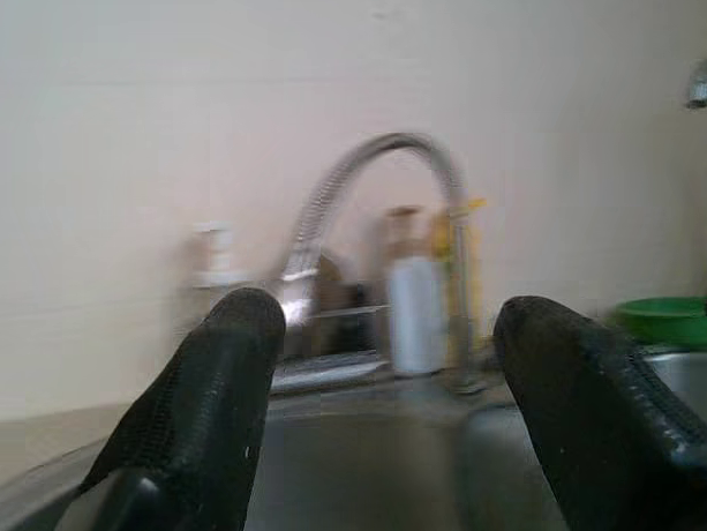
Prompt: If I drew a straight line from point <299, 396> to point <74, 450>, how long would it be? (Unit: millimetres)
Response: About 204 mm.

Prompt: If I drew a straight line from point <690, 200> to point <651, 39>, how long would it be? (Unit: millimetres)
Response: About 283 mm.

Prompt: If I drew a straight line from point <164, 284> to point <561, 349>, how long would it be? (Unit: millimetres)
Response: About 503 mm.

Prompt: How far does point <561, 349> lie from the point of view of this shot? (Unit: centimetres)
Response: Maybe 7.7 cm.

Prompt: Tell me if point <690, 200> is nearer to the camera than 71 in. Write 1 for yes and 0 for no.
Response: 1

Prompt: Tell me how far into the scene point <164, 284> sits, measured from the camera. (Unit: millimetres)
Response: It's roughly 518 mm from the lens.

